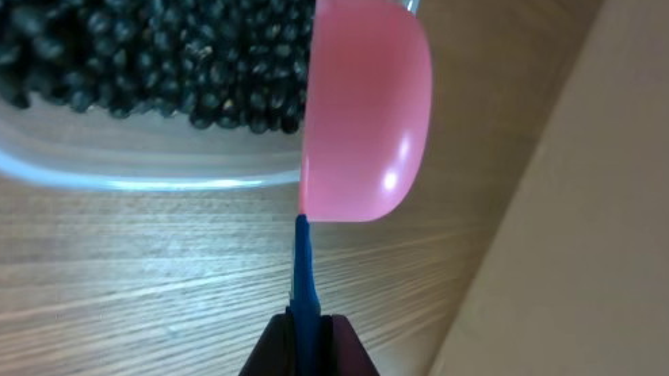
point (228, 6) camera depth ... 167 millimeters
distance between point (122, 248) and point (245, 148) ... 100 millimeters
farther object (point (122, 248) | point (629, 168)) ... point (629, 168)
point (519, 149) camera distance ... 507 millimeters
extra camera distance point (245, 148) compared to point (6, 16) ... 59 millimeters
